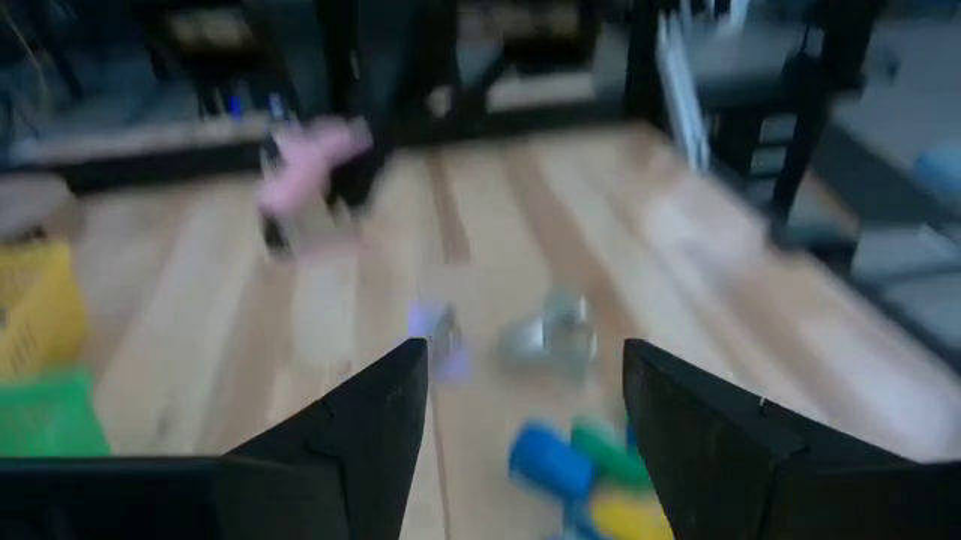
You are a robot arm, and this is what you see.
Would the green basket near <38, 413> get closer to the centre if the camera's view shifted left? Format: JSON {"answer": "yes"}
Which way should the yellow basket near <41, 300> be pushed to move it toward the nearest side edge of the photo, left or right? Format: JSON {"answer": "left"}
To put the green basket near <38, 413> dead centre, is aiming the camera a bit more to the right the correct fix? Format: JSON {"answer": "no"}
